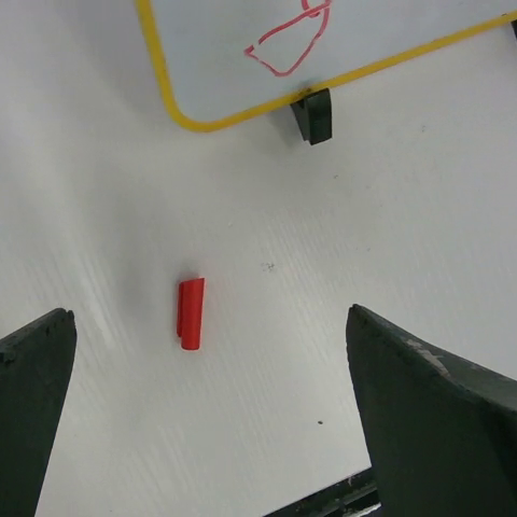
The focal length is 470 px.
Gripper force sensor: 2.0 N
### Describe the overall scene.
The camera looks down at a pale tabletop, with two dark gripper fingers reaching in from the lower sides. A small red cap-like piece lies on the table, and a white board with a yellow edge and red drawn lines is at the top. A black block sits against the edge of the board.

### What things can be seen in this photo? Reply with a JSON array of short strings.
["small red cylindrical cap with a clip", "white board with a yellow edge", "red drawn lines on the board", "black block at the board's edge", "white tabletop", "two dark gripper fingers"]

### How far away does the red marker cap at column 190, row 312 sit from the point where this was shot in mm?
It's roughly 267 millimetres from the lens.

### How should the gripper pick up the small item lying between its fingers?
Close the fingers gently across its narrow width, since it is small and could roll or slip.

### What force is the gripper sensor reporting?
2.0 N

